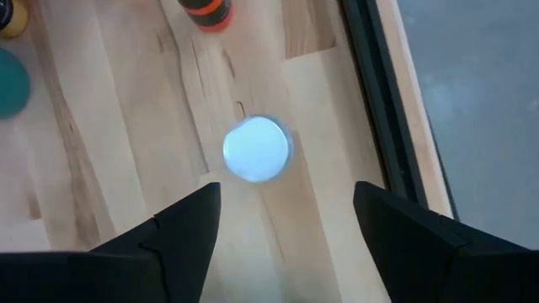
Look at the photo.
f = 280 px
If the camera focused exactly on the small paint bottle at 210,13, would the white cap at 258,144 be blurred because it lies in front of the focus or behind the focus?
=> in front of the focus
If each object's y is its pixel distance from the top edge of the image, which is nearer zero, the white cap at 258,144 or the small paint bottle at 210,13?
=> the small paint bottle
